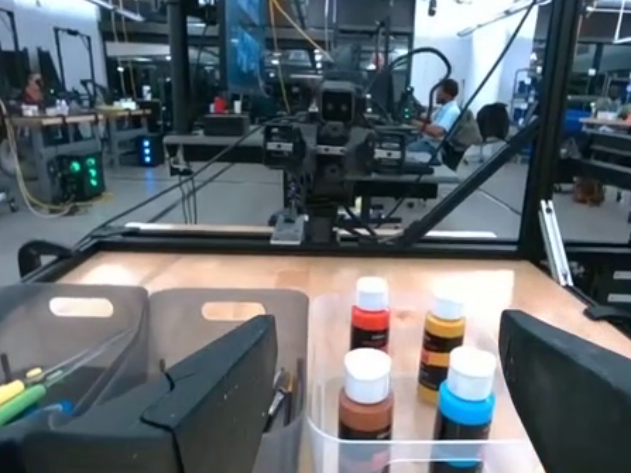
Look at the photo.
**nearer the camera? the point at <436, 316> or the point at <146, 150>**
The point at <436, 316>

**What's the straight distance from the point at <103, 72> over to the point at <146, 150>?**
Roughly 0.90 m

**Would you say the point at <558, 367> or the point at <52, 216> is farther from the camera?**
The point at <52, 216>

